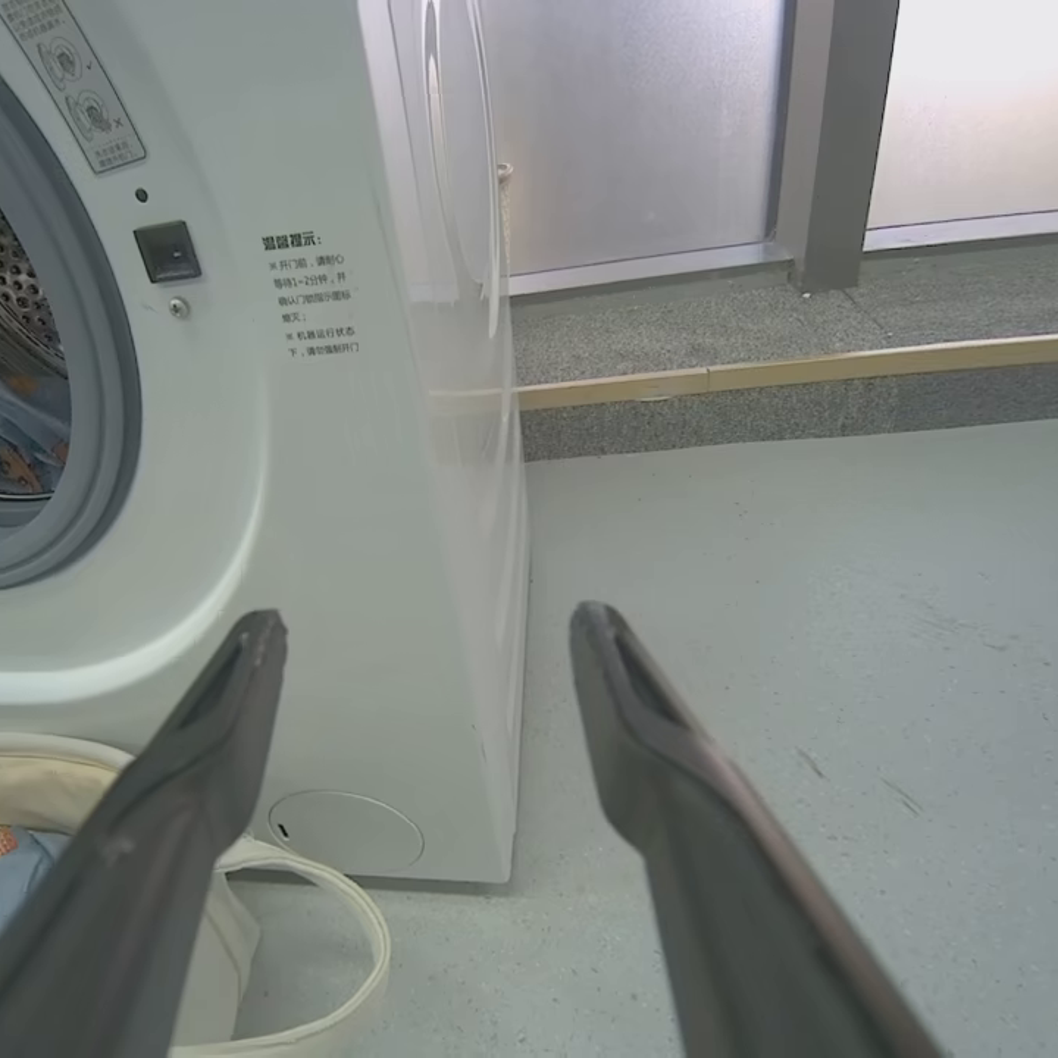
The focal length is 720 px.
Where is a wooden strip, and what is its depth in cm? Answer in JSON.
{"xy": [589, 391], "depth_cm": 99.0}
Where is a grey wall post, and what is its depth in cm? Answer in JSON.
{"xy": [838, 60], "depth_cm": 94.1}
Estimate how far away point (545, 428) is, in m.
1.027
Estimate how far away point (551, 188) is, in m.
1.184
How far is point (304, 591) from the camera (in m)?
0.368
